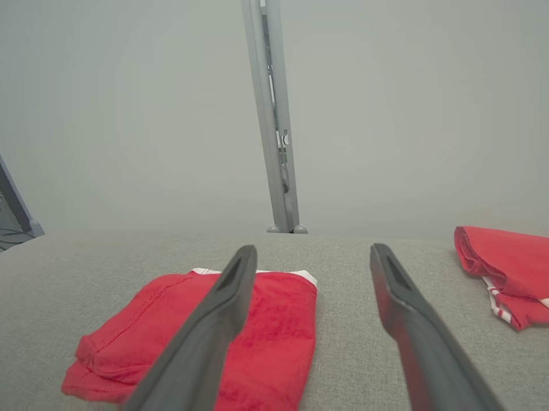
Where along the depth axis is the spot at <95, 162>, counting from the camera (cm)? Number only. 92.0
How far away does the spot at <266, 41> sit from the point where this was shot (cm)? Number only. 66.3
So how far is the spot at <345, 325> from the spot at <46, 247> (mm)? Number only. 574
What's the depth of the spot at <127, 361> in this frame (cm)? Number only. 19.5
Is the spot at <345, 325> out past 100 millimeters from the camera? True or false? True.
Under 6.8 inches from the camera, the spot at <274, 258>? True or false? False.
